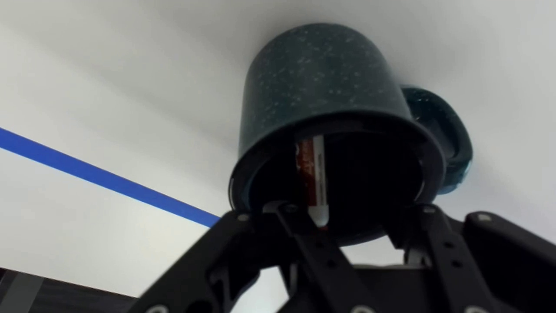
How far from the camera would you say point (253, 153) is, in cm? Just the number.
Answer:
12.2
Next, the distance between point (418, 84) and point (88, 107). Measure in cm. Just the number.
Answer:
22.5
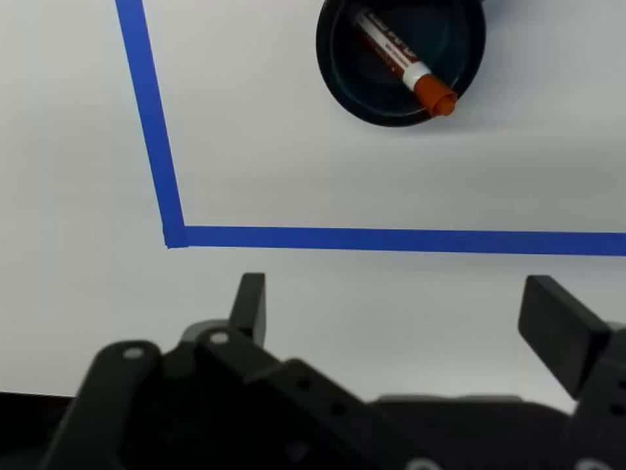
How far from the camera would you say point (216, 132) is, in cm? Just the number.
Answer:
43.2
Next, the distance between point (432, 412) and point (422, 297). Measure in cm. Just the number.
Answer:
41.1
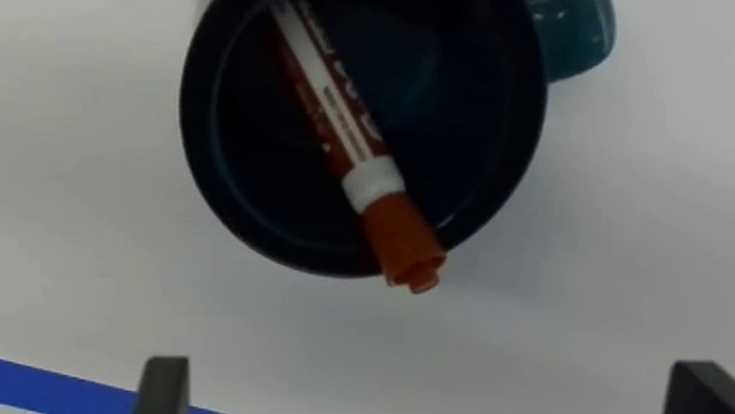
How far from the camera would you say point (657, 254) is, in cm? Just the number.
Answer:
39.5
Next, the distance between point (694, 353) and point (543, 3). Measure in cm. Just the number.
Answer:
22.5
